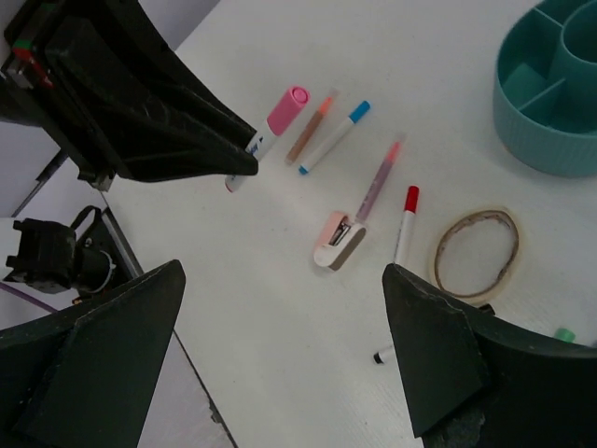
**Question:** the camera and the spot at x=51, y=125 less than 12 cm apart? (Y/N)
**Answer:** N.

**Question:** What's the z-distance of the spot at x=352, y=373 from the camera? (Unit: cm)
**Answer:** 38.1 cm.

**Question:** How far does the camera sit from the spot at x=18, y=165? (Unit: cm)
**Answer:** 69.9 cm.

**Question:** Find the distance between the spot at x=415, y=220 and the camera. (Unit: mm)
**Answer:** 402 mm.

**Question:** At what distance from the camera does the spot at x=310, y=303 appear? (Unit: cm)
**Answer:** 42.4 cm.

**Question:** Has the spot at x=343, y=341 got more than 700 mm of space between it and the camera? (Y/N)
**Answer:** N.

